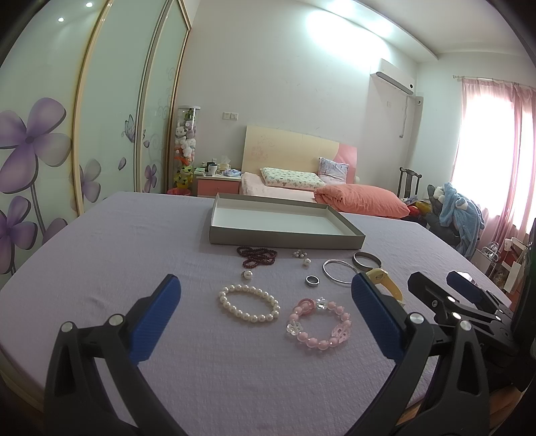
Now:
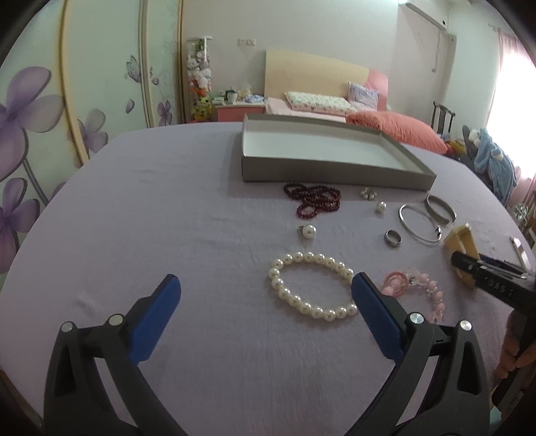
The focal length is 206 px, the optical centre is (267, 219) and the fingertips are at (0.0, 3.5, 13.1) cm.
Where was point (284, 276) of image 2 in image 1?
[228, 297]
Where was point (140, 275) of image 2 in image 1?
[135, 290]
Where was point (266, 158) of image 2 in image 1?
[227, 228]
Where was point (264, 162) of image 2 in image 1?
[225, 230]
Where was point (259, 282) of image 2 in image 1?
[213, 299]
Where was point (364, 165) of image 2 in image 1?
[301, 233]
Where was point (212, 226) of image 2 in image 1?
[187, 268]
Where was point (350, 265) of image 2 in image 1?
[274, 295]
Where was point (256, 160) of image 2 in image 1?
[220, 229]
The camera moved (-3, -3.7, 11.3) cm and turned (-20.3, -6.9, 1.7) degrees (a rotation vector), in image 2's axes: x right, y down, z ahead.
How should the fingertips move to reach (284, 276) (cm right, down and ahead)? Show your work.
In image 1: (228, 297)
Lens distortion: too large to triangulate
Estimated depth ≈ 16.2 cm
Right of the camera ≈ 1.4 cm
Down from the camera ≈ 4.7 cm
Offset = (right, down, depth) - fingertips = (1.4, 4.7, 16.2) - (0.0, 3.5, 13.1) = (1.4, 1.2, 3.1) cm
Between the fingers? no
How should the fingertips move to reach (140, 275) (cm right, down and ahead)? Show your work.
In image 1: (135, 290)
Lens distortion: too large to triangulate
Estimated depth ≈ 14.9 cm
Right of the camera ≈ -10.9 cm
Down from the camera ≈ 4.9 cm
Offset = (right, down, depth) - fingertips = (-10.9, 4.9, 14.9) - (0.0, 3.5, 13.1) = (-10.9, 1.4, 1.8) cm
Between the fingers? no
